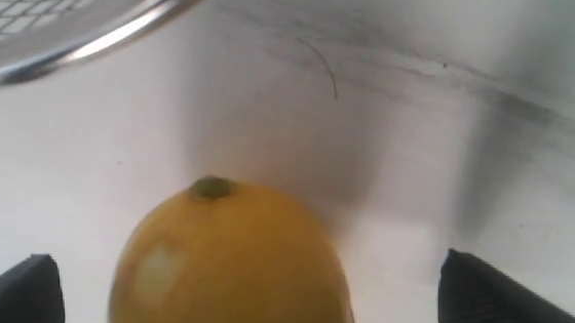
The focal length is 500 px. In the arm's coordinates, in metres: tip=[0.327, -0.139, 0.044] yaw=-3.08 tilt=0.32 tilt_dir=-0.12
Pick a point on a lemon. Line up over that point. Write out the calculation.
Lemon: at (231, 318)
Spot straight below the gripper: (251, 289)
Error right in the picture ~ 0.003 m
Error up in the picture ~ 0.008 m, after correcting for the viewing angle (in raw pixels, the point is below the landing spot)
Picture right, in the arm's axes = (cos(yaw), sin(yaw)) = (cos(-3.08), sin(-3.08)) = (-0.998, -0.062)
Picture up, in the arm's axes = (-sin(yaw), cos(yaw)) = (0.062, -0.998)
Move = error right * picture right + error up * picture up = 0.003 * (-0.998, -0.062) + 0.008 * (0.062, -0.998) = (-0.002, -0.008) m
New position = tip + move = (0.327, -0.139) + (-0.002, -0.008) = (0.325, -0.147) m
Length of the move = sqrt((-0.002)**2 + (-0.008)**2) = 0.008 m
Already lined up (within 0.02 m)? 0.008 < 0.02, so yes
